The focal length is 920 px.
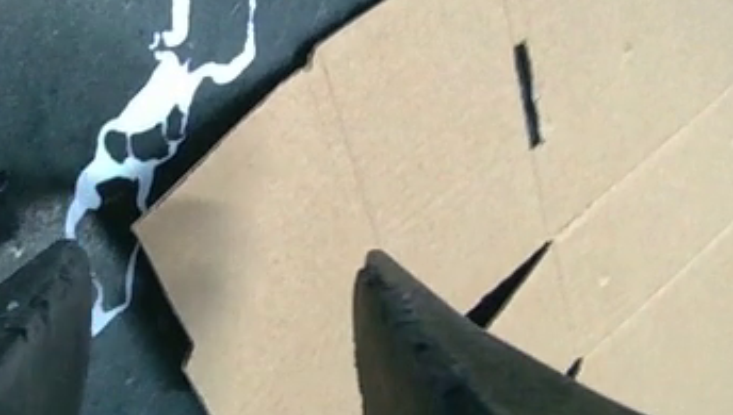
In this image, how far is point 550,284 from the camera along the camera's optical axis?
25.9 centimetres

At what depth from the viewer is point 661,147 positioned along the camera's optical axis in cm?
27.3

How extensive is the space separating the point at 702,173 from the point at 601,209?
4.7cm

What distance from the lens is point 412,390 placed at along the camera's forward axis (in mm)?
101

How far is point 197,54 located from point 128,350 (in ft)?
0.19

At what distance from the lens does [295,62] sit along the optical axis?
0.18 m

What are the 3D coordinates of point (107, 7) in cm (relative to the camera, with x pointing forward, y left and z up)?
(14.7, 4.3, 3.3)

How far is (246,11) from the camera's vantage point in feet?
0.54

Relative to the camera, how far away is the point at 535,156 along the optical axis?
23.7cm

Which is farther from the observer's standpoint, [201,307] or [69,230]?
[201,307]

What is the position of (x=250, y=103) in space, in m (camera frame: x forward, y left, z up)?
(0.174, 0.022, 0.020)

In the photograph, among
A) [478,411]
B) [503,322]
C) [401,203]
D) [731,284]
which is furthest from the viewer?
[731,284]

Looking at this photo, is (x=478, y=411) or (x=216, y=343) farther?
(x=216, y=343)

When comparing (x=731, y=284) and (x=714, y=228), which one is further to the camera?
(x=731, y=284)

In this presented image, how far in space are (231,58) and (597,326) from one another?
160 millimetres

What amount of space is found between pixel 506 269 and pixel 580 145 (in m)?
0.04

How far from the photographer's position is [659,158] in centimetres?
27.3

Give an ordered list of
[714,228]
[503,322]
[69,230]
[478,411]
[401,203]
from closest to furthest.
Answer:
[478,411]
[69,230]
[401,203]
[503,322]
[714,228]

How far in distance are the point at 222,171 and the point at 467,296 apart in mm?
87

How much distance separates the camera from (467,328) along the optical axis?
110mm

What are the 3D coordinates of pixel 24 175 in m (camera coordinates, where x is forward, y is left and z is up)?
(0.148, 0.057, 0.005)

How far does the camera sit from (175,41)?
158 mm

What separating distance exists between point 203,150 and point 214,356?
4.5 cm
